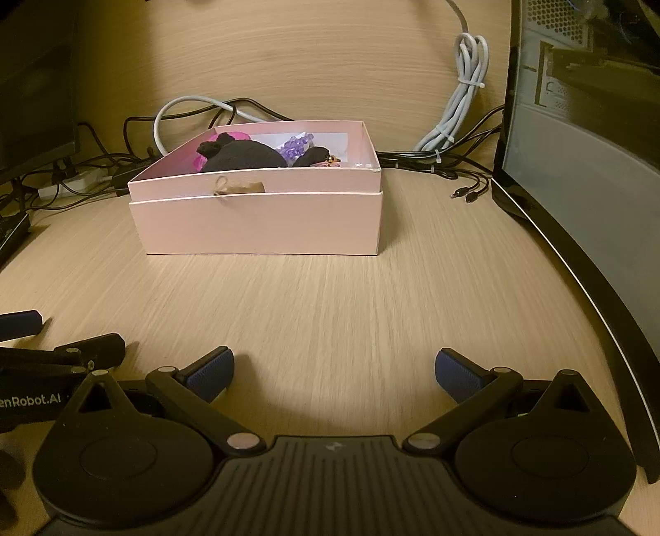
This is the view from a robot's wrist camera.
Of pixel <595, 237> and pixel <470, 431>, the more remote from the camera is pixel <595, 237>.
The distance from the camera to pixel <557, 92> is 236mm.
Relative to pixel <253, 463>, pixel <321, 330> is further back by 123mm.
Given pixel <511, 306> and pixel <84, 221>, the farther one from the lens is pixel <84, 221>.
